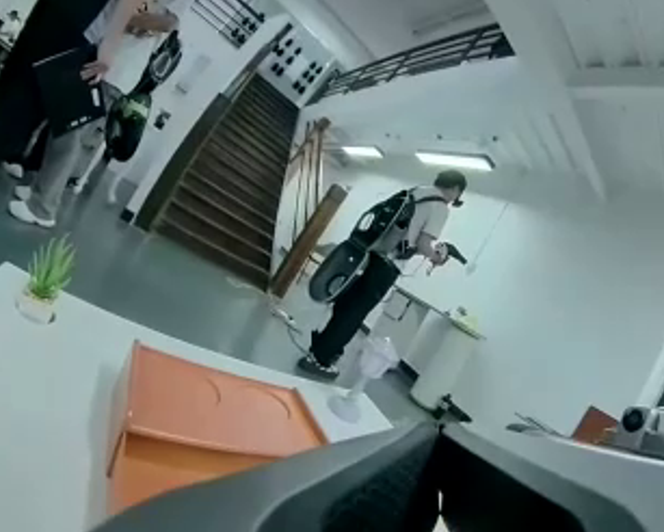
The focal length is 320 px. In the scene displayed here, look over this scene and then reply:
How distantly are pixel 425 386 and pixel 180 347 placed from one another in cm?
226.0

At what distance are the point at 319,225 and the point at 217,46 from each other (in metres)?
4.36

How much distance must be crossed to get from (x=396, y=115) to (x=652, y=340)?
11.267 ft

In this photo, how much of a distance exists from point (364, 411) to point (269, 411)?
0.36 m

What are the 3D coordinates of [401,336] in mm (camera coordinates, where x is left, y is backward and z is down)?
(-667, -3155, 706)

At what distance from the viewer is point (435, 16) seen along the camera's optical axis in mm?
5156

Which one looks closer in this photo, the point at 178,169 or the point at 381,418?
the point at 381,418

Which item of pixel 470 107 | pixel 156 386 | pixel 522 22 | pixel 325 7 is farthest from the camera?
pixel 325 7

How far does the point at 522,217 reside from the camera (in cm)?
279.9

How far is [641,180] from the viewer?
1.85 meters

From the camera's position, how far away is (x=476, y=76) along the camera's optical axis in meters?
2.30

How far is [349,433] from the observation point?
60.2 centimetres

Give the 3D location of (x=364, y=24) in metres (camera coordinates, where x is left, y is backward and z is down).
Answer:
(-0.396, -5.823, -4.905)

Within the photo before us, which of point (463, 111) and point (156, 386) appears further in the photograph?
point (463, 111)

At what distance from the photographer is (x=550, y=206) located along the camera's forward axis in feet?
8.50

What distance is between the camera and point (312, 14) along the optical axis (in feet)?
20.89

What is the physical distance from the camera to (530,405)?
203.5cm

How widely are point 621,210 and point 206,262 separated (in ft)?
11.99

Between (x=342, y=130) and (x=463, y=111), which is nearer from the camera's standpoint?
(x=463, y=111)

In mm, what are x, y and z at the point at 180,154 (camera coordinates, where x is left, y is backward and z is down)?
(1283, -2681, -904)

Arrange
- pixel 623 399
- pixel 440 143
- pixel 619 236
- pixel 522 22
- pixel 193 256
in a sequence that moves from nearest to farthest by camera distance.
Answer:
pixel 522 22
pixel 623 399
pixel 619 236
pixel 193 256
pixel 440 143

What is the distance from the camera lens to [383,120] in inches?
154.75

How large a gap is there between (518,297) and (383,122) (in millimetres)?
2823
